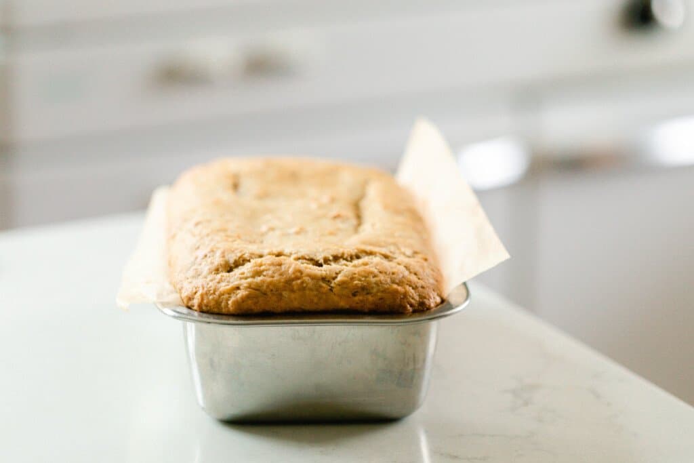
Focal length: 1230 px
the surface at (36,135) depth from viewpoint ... 112.3 cm.
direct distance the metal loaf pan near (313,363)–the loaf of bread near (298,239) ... 6.3 cm.
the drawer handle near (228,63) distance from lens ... 116.2 cm.
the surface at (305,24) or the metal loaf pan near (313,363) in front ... The metal loaf pan near (313,363).
